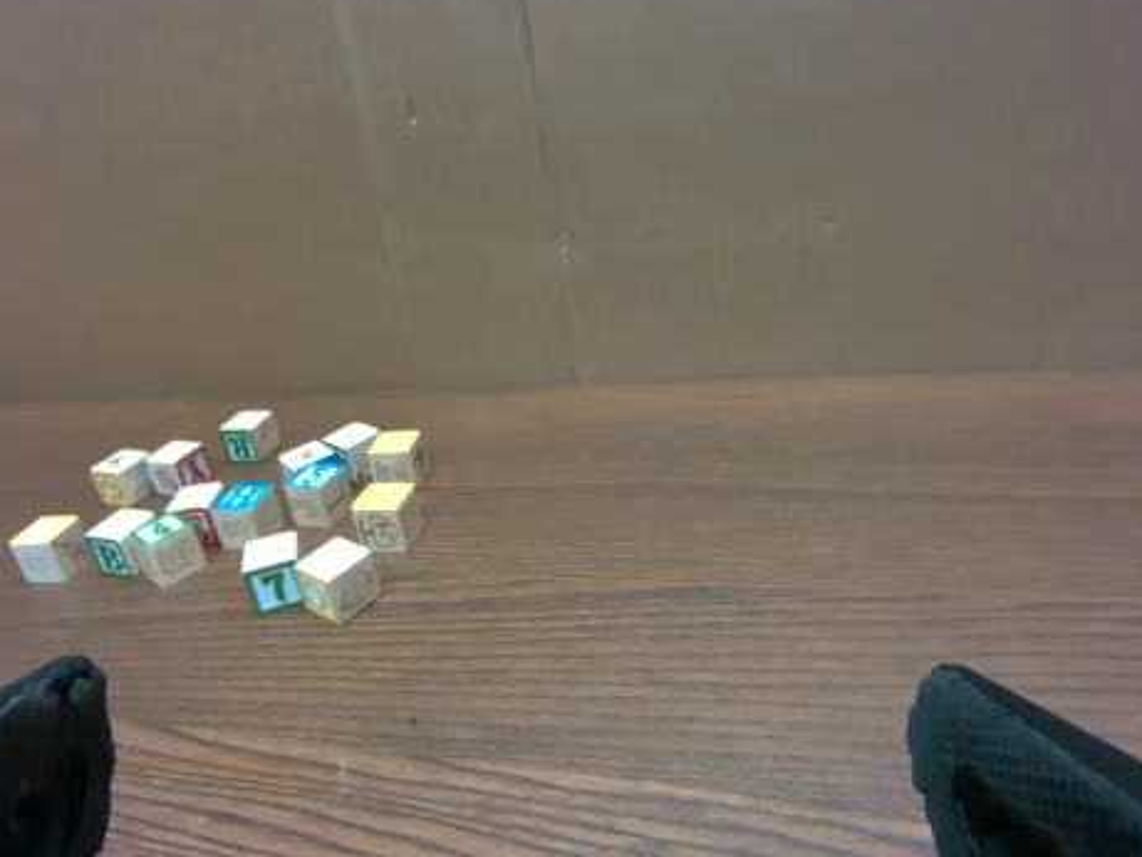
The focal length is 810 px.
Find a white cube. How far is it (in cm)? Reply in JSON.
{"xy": [48, 546], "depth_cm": 49.1}
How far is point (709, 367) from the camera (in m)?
0.621
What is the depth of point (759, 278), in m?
0.581
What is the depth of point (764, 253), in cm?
57.2
